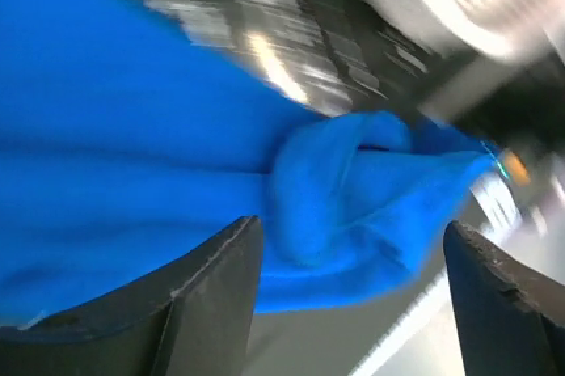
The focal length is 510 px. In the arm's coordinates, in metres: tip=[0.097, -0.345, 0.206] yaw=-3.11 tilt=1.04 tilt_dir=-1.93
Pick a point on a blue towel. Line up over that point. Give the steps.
Blue towel: at (105, 140)
Where the gripper would land: (185, 215)
Gap right in the image ≈ -0.045 m
Gap up in the image ≈ 0.042 m
Image right, in the arm's axes = (cos(yaw), sin(yaw)) = (cos(-3.11), sin(-3.11)) = (-1.000, -0.032)
Image up, in the arm's axes = (-sin(yaw), cos(yaw)) = (0.032, -1.000)
Move = gap right × image right + gap up × image up = -0.045 × (-1.000, -0.032) + 0.042 × (0.032, -1.000) = (0.046, -0.041) m
Target = tip + move = (0.097, -0.345) + (0.046, -0.041) = (0.143, -0.386) m
Length of the move = √(0.046² + (-0.041)²) = 0.062 m
Lined up before moving (within 0.02 m)? 0.062 ≥ 0.02, so no
